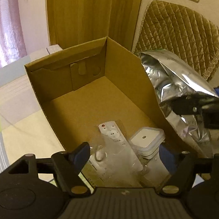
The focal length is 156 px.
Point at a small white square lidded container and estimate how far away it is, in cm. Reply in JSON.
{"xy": [146, 140], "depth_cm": 29.3}
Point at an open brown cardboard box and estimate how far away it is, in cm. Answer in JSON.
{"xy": [86, 91], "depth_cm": 41.2}
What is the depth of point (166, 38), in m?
0.649
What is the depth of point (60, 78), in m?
0.346
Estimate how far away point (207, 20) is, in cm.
48.5
